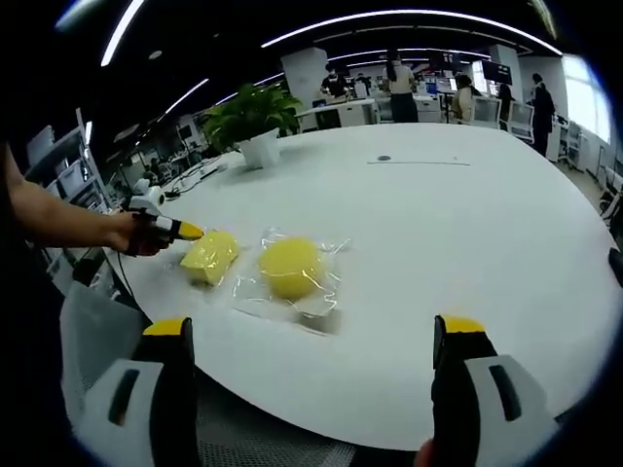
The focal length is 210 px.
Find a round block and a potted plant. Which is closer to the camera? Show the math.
Round block: at (291, 267), depth ≈ 23.7 cm
Potted plant: at (251, 122), depth ≈ 61.9 cm
Depths: 23.7 < 61.9
Answer: round block
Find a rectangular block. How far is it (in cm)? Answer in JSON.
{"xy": [210, 256], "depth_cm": 29.8}
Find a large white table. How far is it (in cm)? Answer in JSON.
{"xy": [467, 243], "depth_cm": 23.3}
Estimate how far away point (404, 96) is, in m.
2.046
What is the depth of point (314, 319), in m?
0.215
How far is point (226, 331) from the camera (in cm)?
22.2
